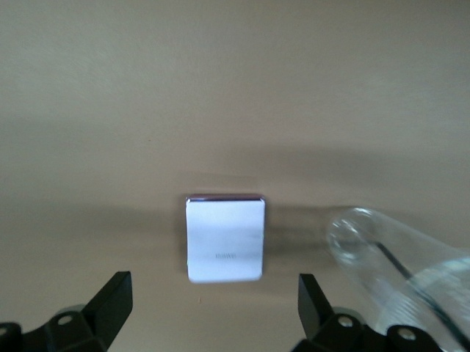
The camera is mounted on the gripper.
With 7 centimetres more along my pointing direction, would I still be short of the phone? Write 1 for yes and 0 for no.
1

How much lateral travel brings the tool tip in line with the phone?
0.1 centimetres right

